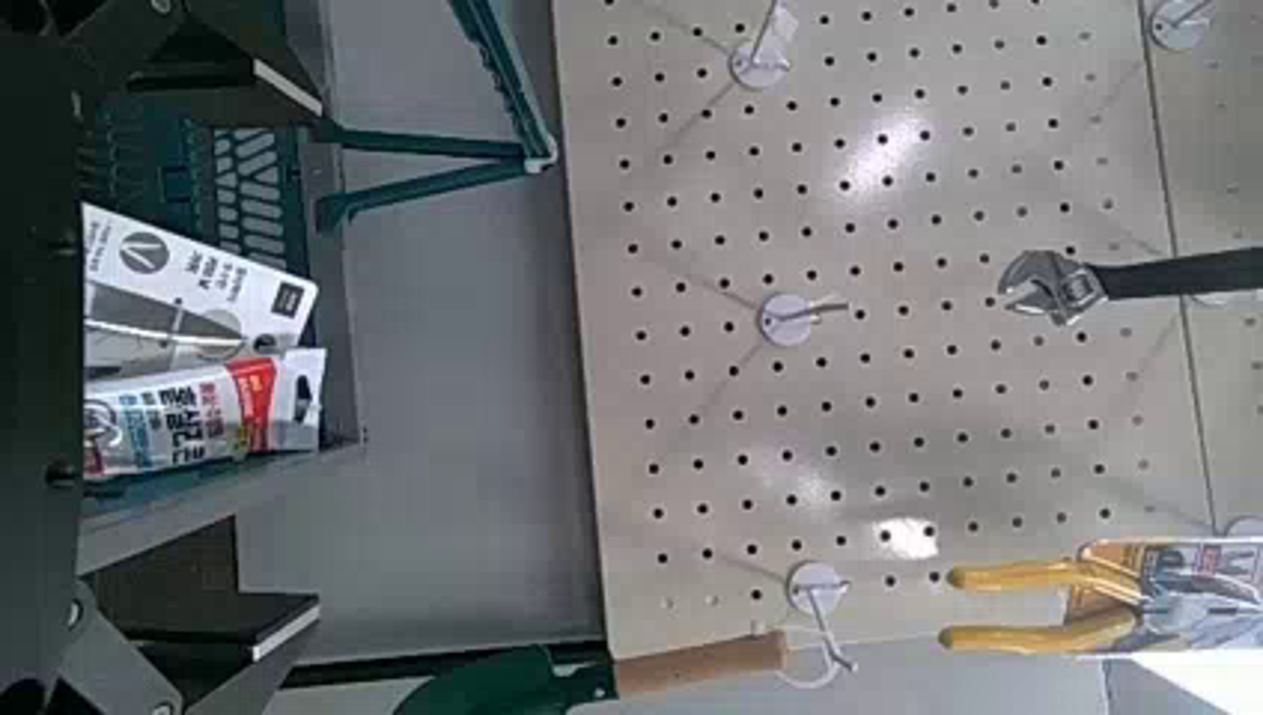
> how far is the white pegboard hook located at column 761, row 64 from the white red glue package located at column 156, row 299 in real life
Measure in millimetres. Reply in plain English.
Around 370 millimeters, point to point.
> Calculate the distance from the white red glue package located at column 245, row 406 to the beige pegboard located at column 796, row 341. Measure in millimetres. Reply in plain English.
About 312 millimeters.
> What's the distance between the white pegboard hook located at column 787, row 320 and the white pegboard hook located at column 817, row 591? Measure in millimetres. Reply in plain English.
I get 175 millimeters.
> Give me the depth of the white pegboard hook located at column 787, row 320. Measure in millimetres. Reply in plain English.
About 420 millimeters from the camera.
